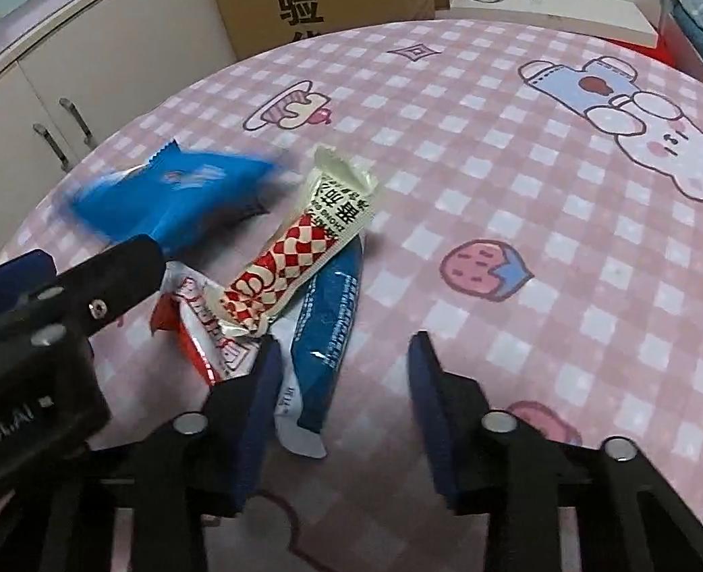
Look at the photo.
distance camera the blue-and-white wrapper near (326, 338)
Depth: 5.2 inches.
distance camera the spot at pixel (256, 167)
Depth: 6.4 inches.
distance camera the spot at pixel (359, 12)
Depth: 28.8 inches.
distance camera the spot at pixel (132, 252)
Depth: 4.4 inches.
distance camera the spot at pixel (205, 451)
Depth: 3.0 inches.
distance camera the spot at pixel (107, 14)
Depth: 22.1 inches.
